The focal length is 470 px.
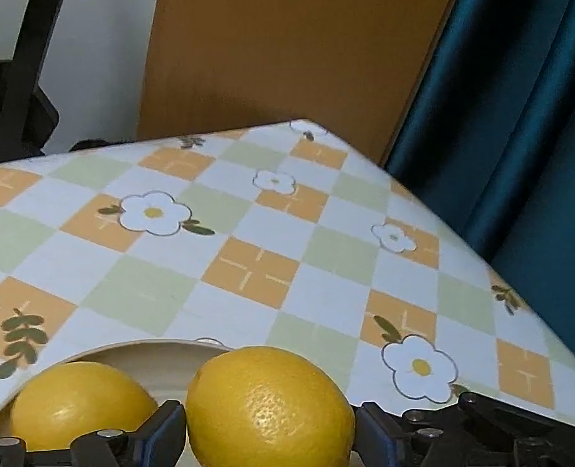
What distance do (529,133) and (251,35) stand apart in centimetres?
32.4

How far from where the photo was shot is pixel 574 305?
1.310ft

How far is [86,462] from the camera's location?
7.9 cm

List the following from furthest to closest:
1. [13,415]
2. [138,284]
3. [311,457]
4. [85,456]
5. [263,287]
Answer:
[263,287] > [138,284] > [13,415] > [311,457] > [85,456]

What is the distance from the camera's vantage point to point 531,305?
43.9 centimetres

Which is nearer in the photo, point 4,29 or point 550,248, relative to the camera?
point 550,248

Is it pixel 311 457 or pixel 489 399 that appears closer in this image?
pixel 311 457

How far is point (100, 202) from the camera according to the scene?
34.4cm

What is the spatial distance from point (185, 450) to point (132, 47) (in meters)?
1.07

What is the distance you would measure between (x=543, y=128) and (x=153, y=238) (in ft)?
1.34

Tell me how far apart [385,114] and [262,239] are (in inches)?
11.80

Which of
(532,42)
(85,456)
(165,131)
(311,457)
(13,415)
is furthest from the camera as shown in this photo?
(165,131)

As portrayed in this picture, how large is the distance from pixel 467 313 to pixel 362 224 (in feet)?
0.40

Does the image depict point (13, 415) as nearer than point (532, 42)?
Yes

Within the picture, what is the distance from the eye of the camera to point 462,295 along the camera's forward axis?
1.226ft

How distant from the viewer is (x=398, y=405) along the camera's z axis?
0.27 meters

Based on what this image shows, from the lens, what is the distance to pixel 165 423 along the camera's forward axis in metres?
0.11

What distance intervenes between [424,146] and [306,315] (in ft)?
1.22

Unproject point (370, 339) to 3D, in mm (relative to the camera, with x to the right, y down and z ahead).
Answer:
(55, 69, 304)

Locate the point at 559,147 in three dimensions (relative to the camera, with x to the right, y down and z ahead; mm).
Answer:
(275, -96, 417)

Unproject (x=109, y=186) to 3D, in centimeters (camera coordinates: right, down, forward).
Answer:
(-14.3, -4.1, 36.2)

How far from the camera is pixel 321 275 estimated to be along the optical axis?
342mm

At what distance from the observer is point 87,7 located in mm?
958
